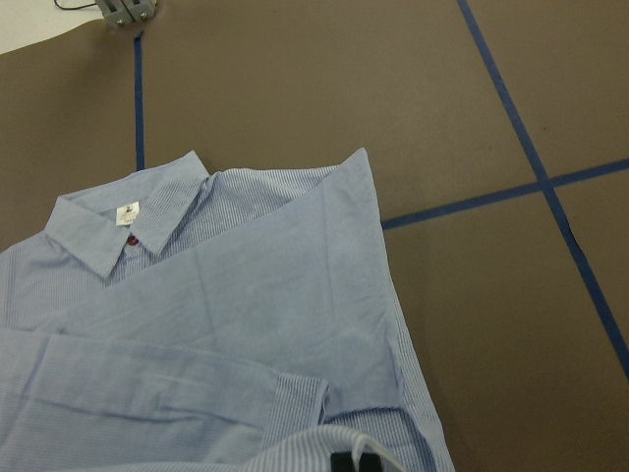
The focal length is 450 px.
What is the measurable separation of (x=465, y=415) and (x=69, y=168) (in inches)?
19.41

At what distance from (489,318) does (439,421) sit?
93 mm

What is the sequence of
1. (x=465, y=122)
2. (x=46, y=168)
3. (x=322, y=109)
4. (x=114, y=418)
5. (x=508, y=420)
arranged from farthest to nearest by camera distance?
(x=46, y=168) > (x=322, y=109) > (x=465, y=122) > (x=114, y=418) > (x=508, y=420)

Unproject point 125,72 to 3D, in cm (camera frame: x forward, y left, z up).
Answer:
(57.8, 24.2, 20.7)

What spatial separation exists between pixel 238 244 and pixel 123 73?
0.995 feet

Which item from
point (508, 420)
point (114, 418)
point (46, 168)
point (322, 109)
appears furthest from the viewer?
point (46, 168)

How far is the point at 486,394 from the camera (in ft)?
1.17

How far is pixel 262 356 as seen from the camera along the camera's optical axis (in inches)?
15.68

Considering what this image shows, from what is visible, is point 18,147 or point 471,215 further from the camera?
point 18,147

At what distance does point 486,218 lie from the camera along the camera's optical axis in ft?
1.35

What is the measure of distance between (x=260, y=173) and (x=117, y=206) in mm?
163

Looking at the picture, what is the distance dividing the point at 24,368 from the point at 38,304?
63mm

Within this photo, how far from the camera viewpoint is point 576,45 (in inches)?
18.46

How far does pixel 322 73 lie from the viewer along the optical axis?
0.52 metres

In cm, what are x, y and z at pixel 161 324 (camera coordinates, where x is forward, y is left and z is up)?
(42.5, 14.4, -8.4)

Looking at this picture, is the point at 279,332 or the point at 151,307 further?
the point at 151,307

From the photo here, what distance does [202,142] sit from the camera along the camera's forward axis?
510 mm

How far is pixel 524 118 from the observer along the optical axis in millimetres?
447

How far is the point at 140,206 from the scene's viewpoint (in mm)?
490

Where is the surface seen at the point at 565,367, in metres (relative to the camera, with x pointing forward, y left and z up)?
(0.353, -0.194, -0.103)

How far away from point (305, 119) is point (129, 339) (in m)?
0.29

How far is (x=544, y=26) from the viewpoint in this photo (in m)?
0.49
